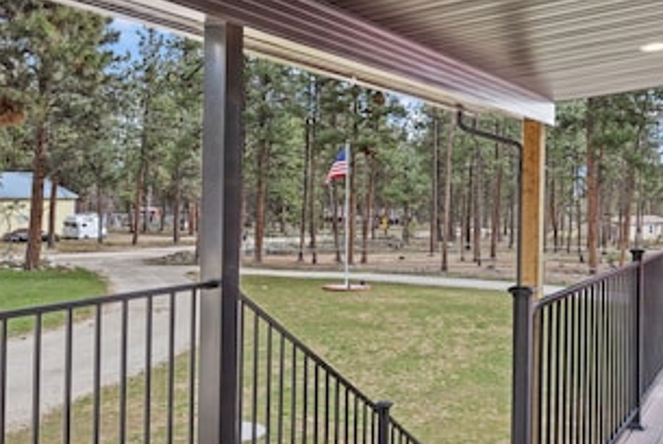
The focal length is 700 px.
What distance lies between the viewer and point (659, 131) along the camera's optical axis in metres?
18.8

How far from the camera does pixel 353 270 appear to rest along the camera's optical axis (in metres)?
19.1

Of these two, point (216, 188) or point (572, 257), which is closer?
point (216, 188)

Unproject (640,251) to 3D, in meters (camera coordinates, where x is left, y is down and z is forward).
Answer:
(-1.76, 0.17, 3.79)

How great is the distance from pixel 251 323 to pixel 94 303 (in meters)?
8.73

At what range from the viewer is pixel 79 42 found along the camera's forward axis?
9.68 m

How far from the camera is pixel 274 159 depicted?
1952cm

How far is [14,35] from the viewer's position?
9449 millimetres

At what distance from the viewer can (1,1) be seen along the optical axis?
8.39 m

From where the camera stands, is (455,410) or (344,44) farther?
(455,410)

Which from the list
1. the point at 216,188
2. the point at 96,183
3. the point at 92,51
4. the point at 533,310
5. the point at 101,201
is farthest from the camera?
the point at 101,201

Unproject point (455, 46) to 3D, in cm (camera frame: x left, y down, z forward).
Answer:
(-84, -118, 466)

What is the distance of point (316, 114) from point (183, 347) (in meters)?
8.87

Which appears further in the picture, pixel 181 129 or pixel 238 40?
pixel 181 129

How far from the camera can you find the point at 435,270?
63.3 feet

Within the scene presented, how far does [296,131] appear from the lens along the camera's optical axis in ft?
62.4

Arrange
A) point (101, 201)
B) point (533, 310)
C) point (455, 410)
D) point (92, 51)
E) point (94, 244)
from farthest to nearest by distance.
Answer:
point (101, 201), point (94, 244), point (92, 51), point (455, 410), point (533, 310)

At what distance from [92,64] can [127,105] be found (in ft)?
25.8

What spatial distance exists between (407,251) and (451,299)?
12.4 meters

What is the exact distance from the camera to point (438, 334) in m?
10.5

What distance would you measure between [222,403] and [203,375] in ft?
0.47

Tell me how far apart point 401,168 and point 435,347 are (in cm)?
1404

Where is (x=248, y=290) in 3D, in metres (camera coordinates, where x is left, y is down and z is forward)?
(1.57, 1.36, 14.59)
